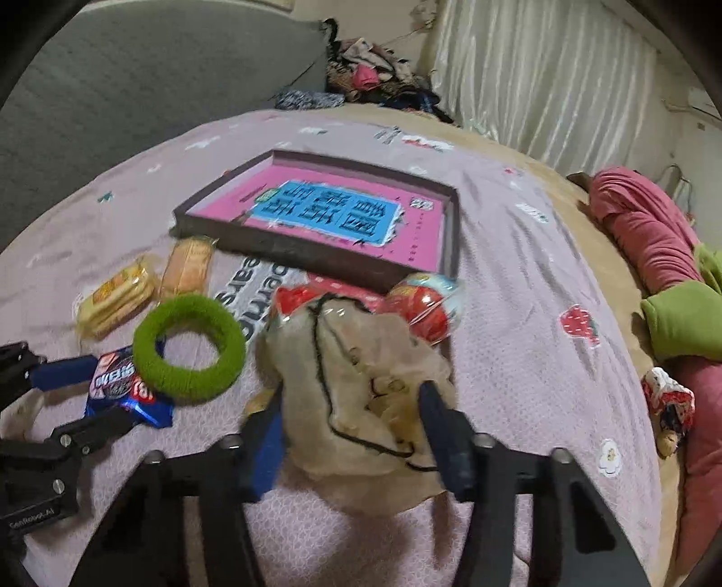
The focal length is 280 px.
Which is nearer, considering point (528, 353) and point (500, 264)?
point (528, 353)

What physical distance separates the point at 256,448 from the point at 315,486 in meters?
0.064

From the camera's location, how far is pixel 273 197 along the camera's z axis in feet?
1.076

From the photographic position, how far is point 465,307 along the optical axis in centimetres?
22.9

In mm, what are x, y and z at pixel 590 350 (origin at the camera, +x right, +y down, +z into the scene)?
(241, 36, 210)

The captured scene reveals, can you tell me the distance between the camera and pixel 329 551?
0.317ft

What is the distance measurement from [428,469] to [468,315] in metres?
0.149

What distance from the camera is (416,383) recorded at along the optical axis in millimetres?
123

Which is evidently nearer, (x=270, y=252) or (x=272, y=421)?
(x=272, y=421)

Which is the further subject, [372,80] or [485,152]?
[372,80]

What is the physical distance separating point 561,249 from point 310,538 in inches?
19.11

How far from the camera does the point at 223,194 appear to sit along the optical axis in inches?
12.44

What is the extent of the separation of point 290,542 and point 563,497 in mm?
116

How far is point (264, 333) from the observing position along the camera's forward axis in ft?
0.601

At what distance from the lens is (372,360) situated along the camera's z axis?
117mm

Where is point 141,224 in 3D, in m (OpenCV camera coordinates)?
(-0.276, -0.116, 0.260)

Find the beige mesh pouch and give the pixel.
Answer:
(361,375)

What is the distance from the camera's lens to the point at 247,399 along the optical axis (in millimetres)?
147
